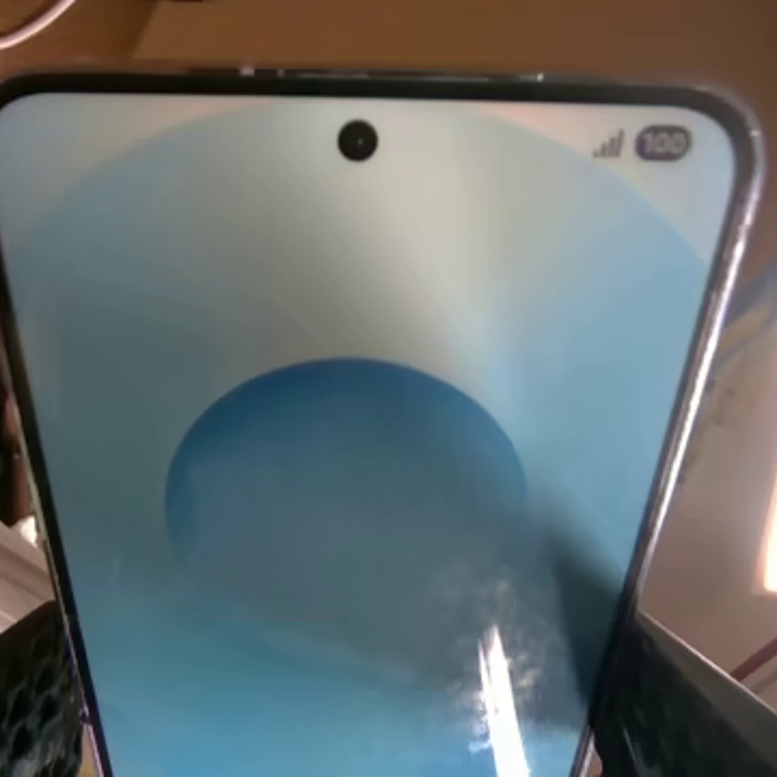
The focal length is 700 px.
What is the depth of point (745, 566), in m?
2.467
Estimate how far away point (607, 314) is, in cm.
6.8
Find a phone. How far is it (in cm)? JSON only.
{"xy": [363, 283], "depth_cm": 6.8}
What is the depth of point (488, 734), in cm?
9.1
